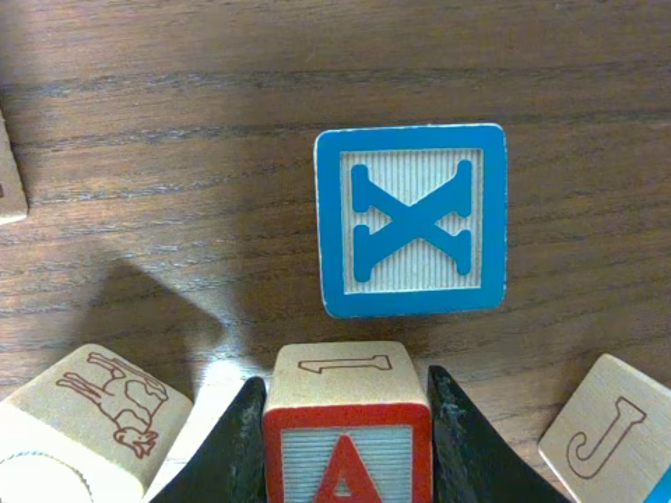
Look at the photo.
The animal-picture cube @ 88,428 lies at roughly 8.2 centimeters from the camera.
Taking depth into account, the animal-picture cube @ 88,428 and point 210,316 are 3.3 centimeters apart.
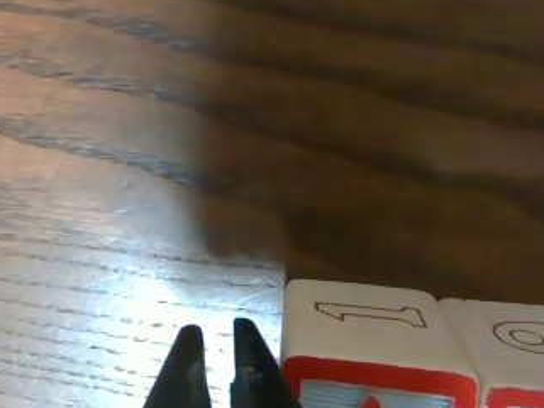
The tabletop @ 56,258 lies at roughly 11.7 centimeters from the camera.
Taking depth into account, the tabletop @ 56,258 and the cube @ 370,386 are 7.1 centimeters apart.
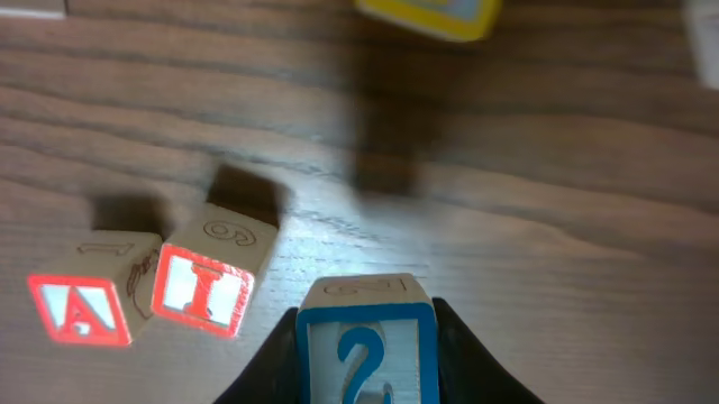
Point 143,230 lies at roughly 14.2 centimeters from the camera.
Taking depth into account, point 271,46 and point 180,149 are 4.9 centimeters apart.
